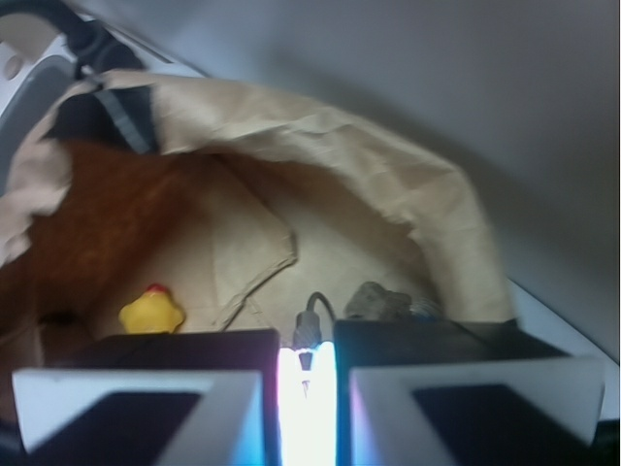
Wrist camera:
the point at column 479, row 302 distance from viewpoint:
77 mm
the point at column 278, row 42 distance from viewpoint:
213 mm
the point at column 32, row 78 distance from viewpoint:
303 mm
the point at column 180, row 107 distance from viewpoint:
104 mm
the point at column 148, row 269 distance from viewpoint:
214 mm
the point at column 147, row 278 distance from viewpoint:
213 mm
